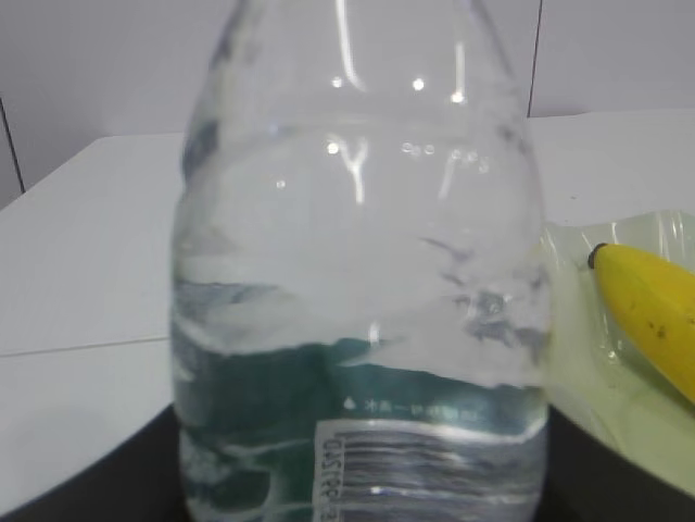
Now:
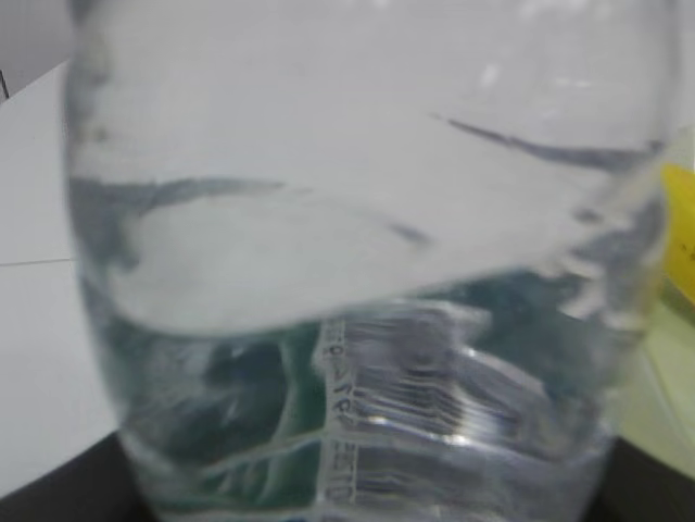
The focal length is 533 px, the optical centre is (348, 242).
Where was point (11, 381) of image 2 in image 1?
[48, 418]
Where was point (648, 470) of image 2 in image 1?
on the gripper
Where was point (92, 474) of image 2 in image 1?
on the gripper
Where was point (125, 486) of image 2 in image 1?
on the gripper
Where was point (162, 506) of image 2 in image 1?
on the gripper
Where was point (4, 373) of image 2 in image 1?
[42, 412]
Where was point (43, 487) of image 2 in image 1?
on the gripper
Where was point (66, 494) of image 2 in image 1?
on the gripper
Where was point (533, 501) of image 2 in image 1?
on the gripper
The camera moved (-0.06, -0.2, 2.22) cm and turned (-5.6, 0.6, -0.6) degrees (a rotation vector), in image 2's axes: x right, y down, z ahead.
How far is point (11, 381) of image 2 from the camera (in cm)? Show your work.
Same point in image 1: (48, 418)
Lens distortion: small
Without the rotation = (48, 418) rotated by (5.6, -0.6, 0.6) degrees = (47, 360)
Shift in x = 47 - 11 = 36 px
Pixels from centre = 47 - 348 = -301 px
Depth = (focal length × move right - pixels from centre × move ahead) / shift = (533 × (-0.06) - (-301) × 2.22) / 36 = (-31.98 - (-668.22)) / 36 = 636.24 / 36 = 17.7 cm
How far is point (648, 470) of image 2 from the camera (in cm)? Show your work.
Same point in image 1: it moves with the camera, so can't triangulate
Depth ≈ 7.3 cm
